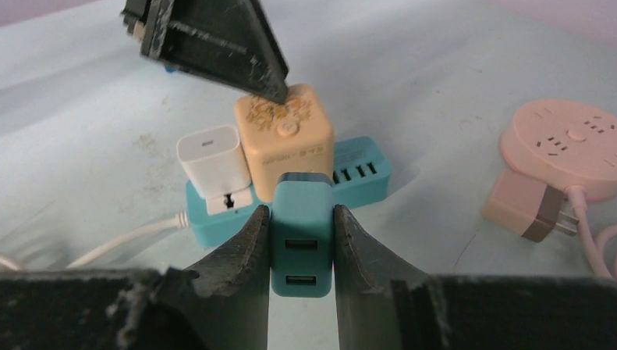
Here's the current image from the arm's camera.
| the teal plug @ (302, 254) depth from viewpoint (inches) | 5.1 |
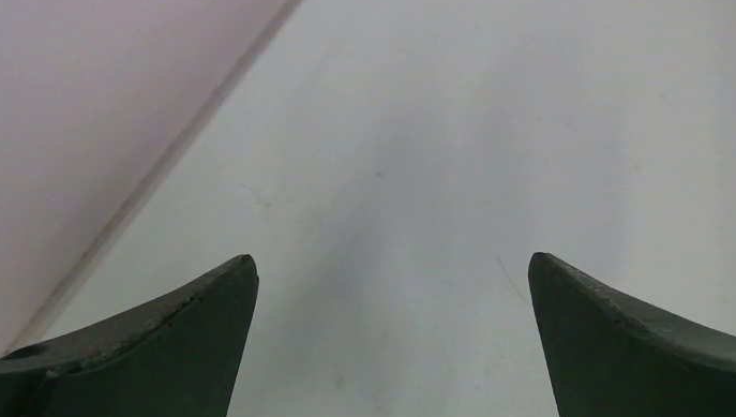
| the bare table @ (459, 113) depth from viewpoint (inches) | 12.7 |
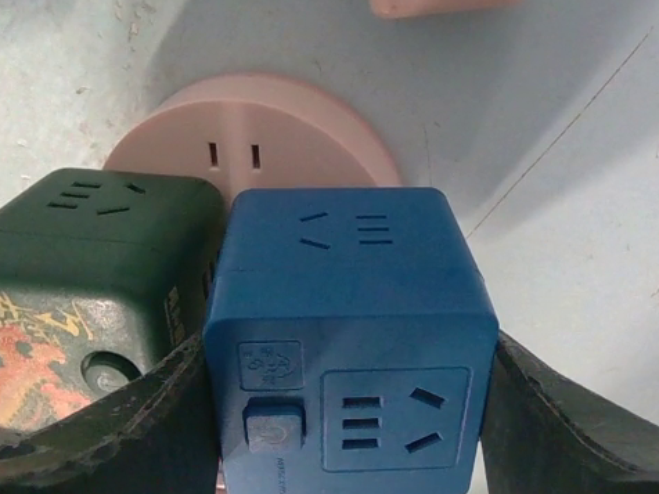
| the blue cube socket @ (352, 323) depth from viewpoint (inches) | 4.5 |
